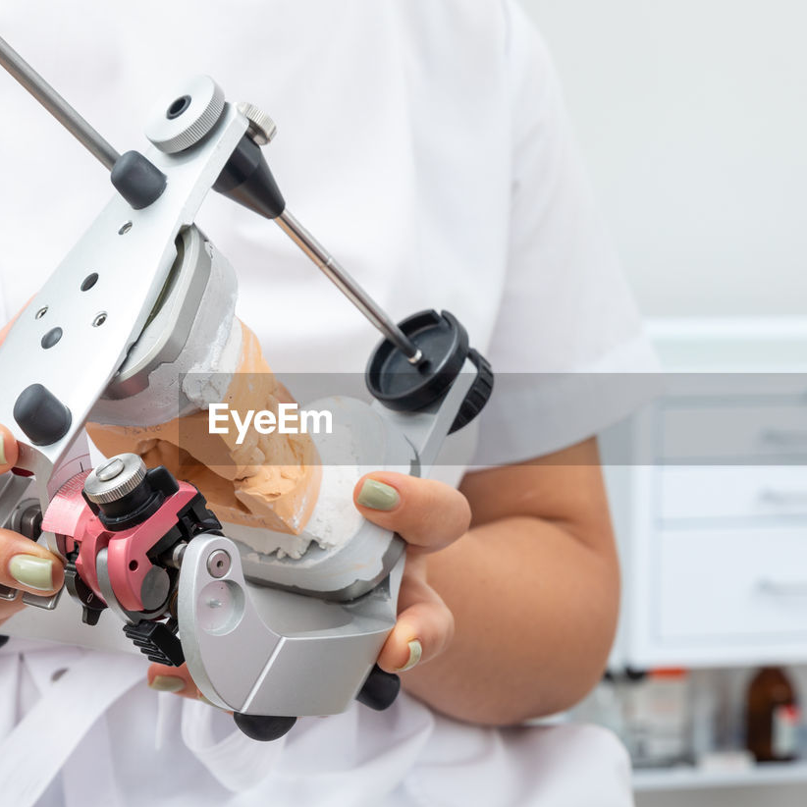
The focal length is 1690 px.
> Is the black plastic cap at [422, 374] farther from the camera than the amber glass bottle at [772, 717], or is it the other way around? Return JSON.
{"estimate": "amber glass bottle"}
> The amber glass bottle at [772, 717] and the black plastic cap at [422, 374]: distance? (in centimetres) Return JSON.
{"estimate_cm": 112.0}
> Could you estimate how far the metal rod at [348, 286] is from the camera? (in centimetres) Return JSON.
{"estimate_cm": 60.0}
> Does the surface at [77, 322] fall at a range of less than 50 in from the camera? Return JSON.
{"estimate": true}
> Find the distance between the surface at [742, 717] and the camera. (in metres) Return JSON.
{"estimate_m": 1.644}
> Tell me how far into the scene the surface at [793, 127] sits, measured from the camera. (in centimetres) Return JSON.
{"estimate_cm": 173.4}
